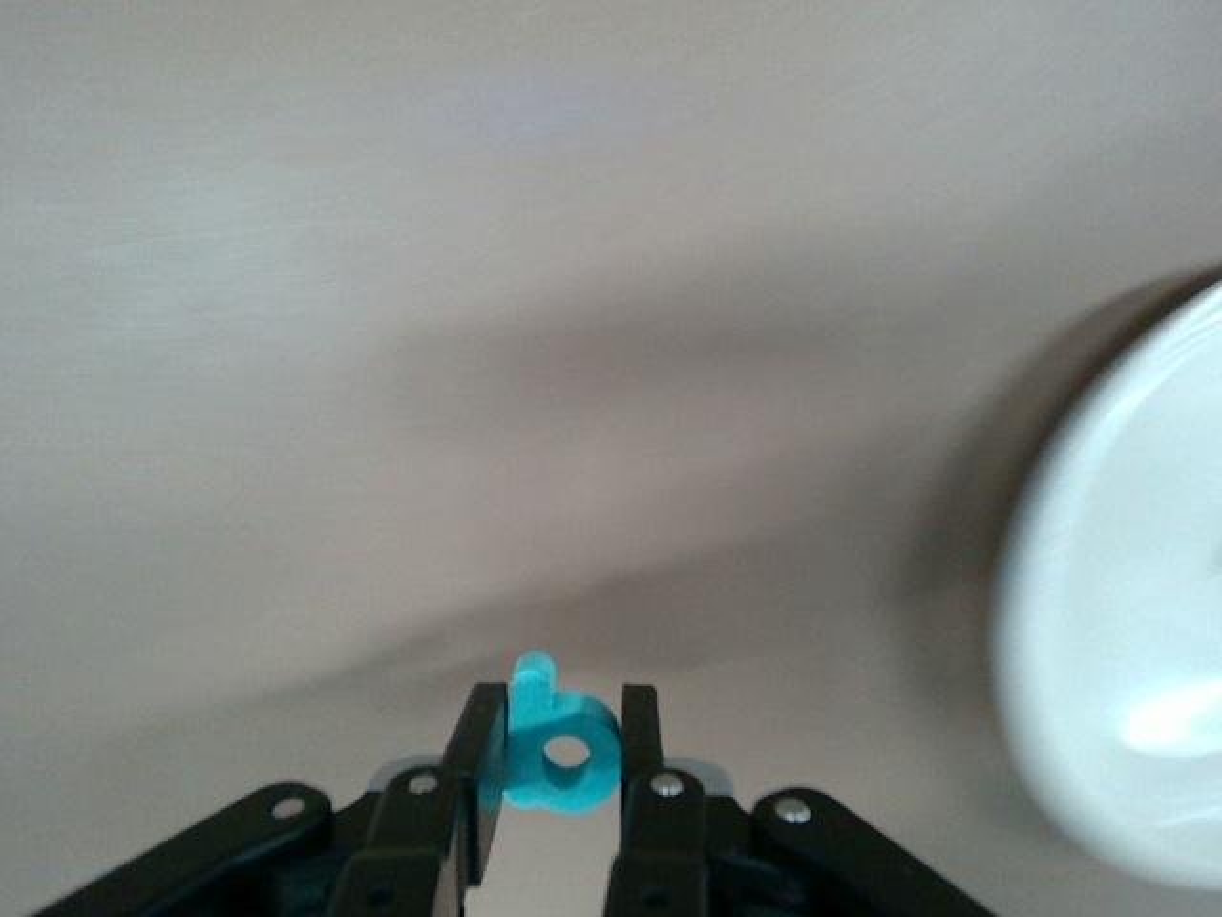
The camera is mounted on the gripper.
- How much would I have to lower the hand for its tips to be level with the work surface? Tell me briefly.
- I'd estimate 5 centimeters.
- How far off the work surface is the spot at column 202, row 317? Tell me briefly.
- Its height is 0 centimeters.
